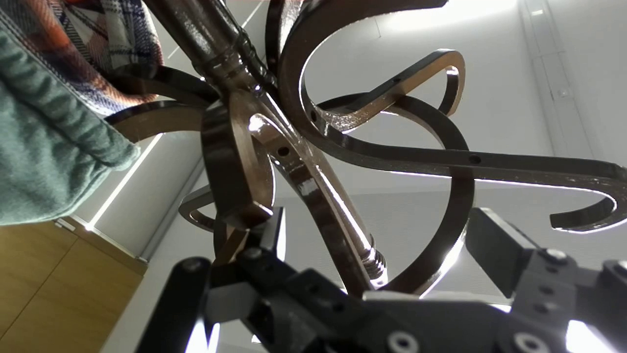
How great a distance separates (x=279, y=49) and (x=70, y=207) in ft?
0.534

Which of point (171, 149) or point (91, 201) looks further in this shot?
point (171, 149)

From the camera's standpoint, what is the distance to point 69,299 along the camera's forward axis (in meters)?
1.888

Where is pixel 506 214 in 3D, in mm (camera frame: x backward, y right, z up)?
(-1063, 627, -123)

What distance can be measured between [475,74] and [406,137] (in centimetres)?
76.5

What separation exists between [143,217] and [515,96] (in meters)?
2.605

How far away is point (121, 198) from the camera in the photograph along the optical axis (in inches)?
92.10

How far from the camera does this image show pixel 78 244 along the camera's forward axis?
76.79 inches

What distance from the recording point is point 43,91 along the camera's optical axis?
0.149m

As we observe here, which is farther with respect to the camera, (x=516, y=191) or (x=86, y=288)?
(x=86, y=288)

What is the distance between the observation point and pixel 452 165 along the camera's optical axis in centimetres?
27.0

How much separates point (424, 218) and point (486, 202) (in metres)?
0.206

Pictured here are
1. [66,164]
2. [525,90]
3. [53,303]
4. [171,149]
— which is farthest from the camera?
[171,149]

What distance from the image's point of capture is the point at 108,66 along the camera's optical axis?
298mm

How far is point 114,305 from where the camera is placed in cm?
210.6

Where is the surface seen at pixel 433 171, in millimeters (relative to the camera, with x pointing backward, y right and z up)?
(-279, 104, 4)

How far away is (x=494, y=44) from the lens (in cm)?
239.4

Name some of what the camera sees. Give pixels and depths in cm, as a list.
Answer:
- green jacket (54, 137): 16.3 cm
- coat rack (294, 147): 25.2 cm
